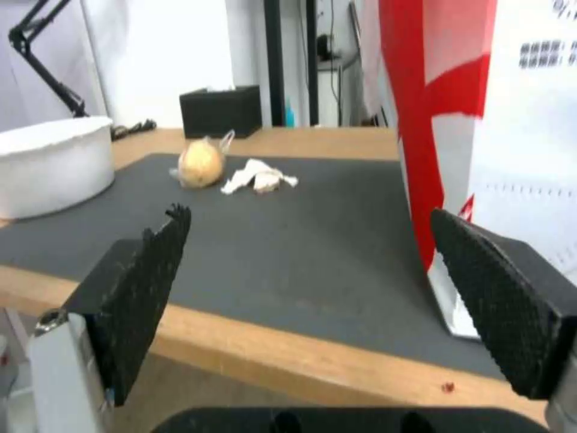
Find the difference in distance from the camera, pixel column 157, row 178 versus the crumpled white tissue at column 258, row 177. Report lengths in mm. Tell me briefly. Something like 96 mm.
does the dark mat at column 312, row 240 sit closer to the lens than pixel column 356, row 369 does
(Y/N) N
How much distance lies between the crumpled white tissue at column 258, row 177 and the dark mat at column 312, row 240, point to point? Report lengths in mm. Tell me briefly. ~172 mm
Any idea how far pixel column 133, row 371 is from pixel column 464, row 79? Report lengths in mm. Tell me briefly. Around 238 mm, point to point.
